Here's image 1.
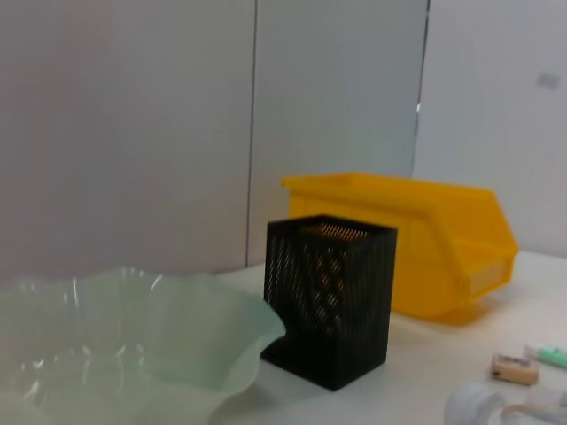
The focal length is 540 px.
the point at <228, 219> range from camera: 63.4 centimetres.
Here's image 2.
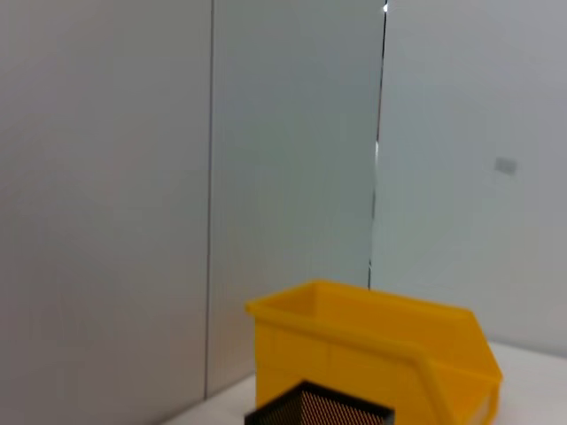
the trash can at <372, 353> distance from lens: 46.5 centimetres.
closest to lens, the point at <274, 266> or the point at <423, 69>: The point at <274, 266>.
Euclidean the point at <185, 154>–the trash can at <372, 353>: 25.9 centimetres.
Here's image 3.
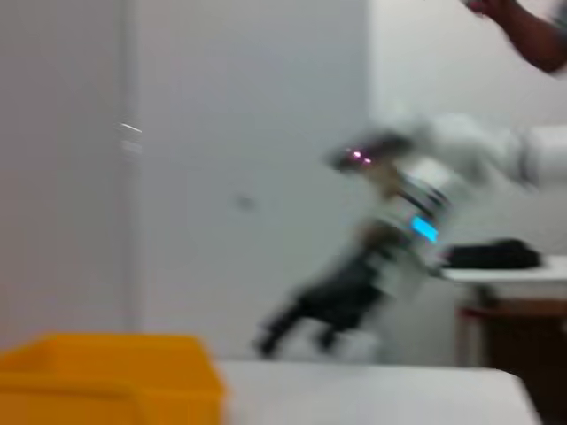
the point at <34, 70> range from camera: 71.1 centimetres.
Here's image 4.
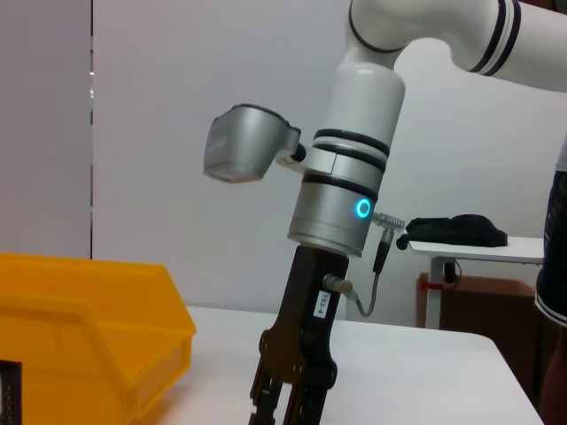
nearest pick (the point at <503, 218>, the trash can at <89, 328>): The trash can at <89, 328>.
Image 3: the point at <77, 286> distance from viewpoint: 78.4 centimetres.
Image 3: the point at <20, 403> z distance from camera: 48.6 centimetres.
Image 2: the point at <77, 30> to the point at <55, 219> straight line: 14.8 centimetres.
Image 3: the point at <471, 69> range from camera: 263.4 centimetres.
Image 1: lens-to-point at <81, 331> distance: 40.6 centimetres.
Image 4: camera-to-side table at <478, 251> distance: 194.6 centimetres.
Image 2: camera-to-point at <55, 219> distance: 42.6 centimetres.
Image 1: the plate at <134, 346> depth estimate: 41.5 centimetres.
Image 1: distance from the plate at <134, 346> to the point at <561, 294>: 48.7 centimetres.
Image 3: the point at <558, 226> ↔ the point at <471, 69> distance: 86.1 centimetres.
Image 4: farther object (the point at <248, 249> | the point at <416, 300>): The point at <416, 300>.
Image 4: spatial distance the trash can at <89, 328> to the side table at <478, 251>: 177.2 centimetres.
